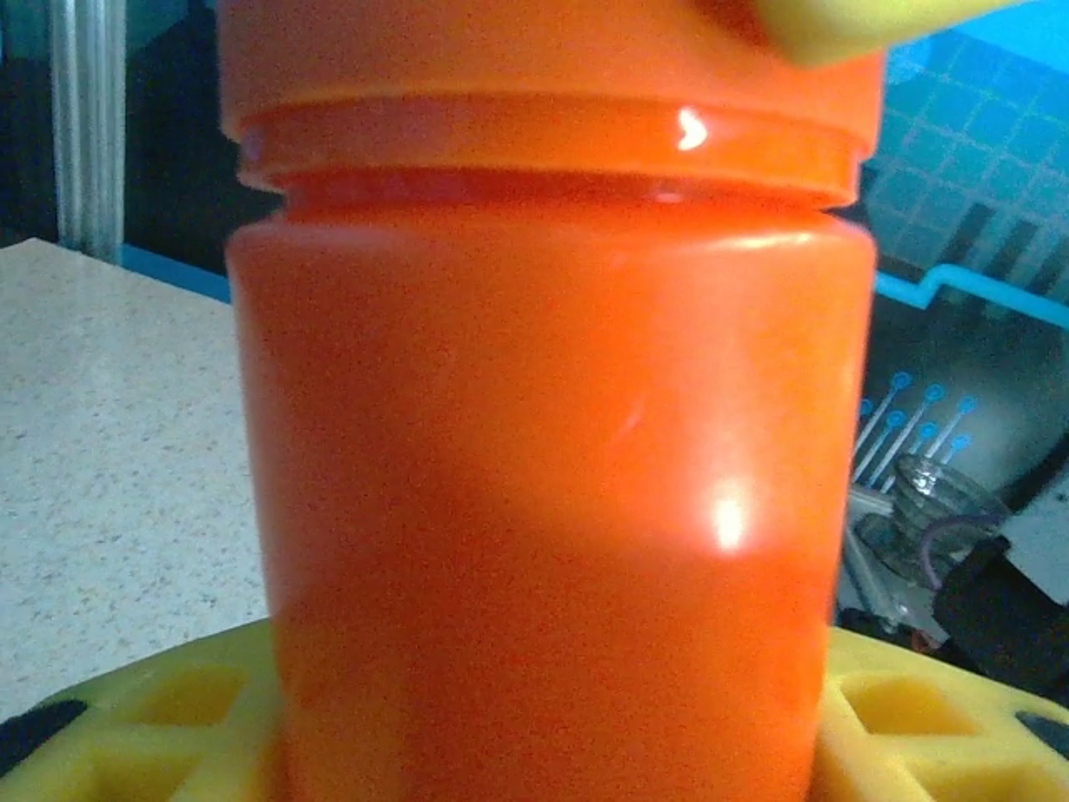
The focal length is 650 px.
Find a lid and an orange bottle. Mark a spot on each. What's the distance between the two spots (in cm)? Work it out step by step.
Lid: at (640, 87), depth ≈ 4.3 cm
Orange bottle: at (552, 301), depth ≈ 4.4 cm
Difference in the image plane ≈ 1.5 cm
Depth difference = 4.4 - 4.3 = 0.1 cm
Distance = sqrt(difference in the image plane^2 + depth difference^2) = sqrt(1.5^2 + 0.1^2) = 1.5 cm
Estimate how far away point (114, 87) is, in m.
0.578
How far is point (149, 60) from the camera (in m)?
0.575
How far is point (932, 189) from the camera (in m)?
0.555
